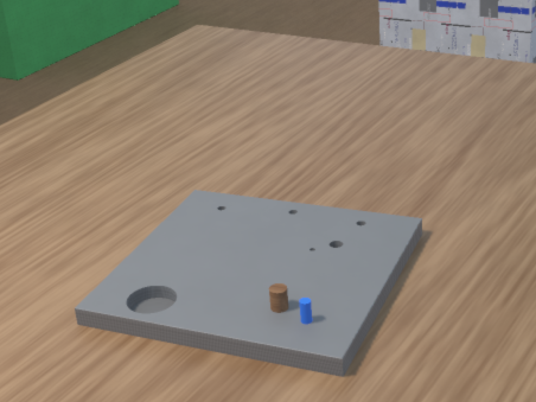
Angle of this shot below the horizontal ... 27 degrees
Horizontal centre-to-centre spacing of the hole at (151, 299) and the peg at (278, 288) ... 4 inches
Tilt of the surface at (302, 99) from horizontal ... 0 degrees
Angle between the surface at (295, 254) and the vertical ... 90 degrees
